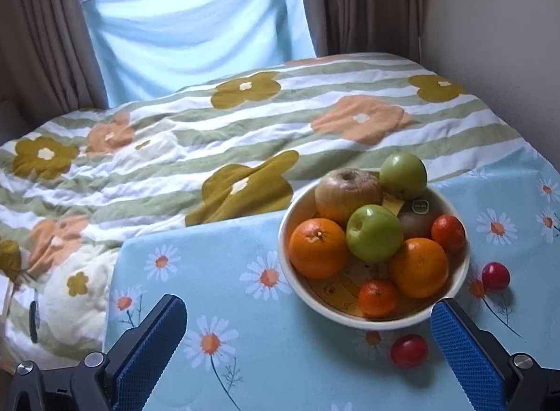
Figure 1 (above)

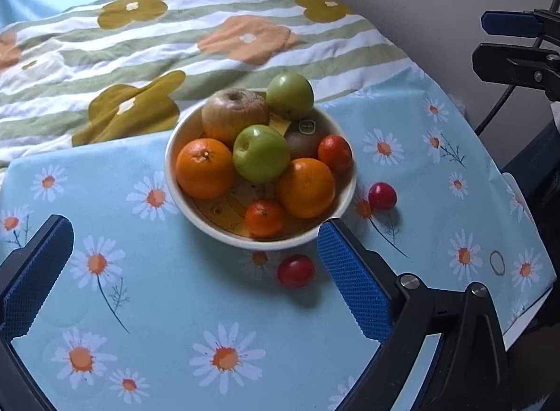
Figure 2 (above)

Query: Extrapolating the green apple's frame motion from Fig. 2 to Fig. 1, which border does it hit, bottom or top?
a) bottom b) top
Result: a) bottom
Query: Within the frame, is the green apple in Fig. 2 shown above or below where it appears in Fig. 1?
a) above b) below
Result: a) above
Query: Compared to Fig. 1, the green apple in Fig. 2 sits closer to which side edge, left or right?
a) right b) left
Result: b) left
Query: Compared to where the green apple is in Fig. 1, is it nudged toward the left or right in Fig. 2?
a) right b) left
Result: b) left
